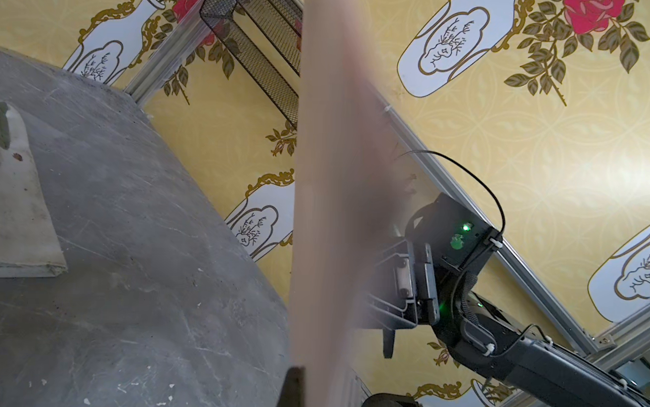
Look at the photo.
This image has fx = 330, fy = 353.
(1) How far is the spot at x=93, y=146 from me, looking through this camera?
Options: 49.2 centimetres | 76.6 centimetres | 186.1 centimetres | 119.4 centimetres
Solution: 49.2 centimetres
(2) Compared with the spot at x=66, y=147, is the spot at x=280, y=211 closer to the camera?
Options: Yes | No
Solution: No
(3) What's the depth to the spot at x=122, y=2?
Options: 58.6 centimetres | 127.9 centimetres
Solution: 58.6 centimetres
(4) Seen from the camera, which is farther off, the spot at x=184, y=71 or the spot at x=120, y=175?
Options: the spot at x=184, y=71 | the spot at x=120, y=175
Solution: the spot at x=184, y=71
(5) From this vantage point, how far off is the spot at x=58, y=126?
Options: 69.7 centimetres | 45.3 centimetres
Solution: 45.3 centimetres
(6) The spot at x=280, y=211 to the spot at x=58, y=126, how far?
Options: 43.7 centimetres | 30.9 centimetres | 61.8 centimetres
Solution: 43.7 centimetres
(7) The spot at x=184, y=71 is how far from the spot at x=66, y=147?
Options: 41.0 centimetres | 67.6 centimetres
Solution: 41.0 centimetres
